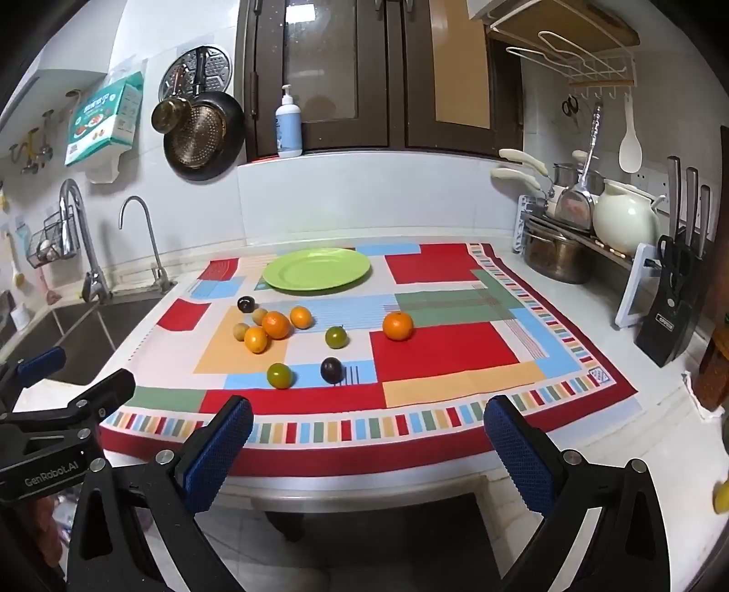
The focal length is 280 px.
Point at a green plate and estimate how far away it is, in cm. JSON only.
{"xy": [307, 270], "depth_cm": 58.0}
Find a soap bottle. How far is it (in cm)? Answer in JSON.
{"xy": [287, 114], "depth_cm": 49.6}
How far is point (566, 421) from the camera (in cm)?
23.4
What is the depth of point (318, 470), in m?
0.21
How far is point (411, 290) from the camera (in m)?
0.50
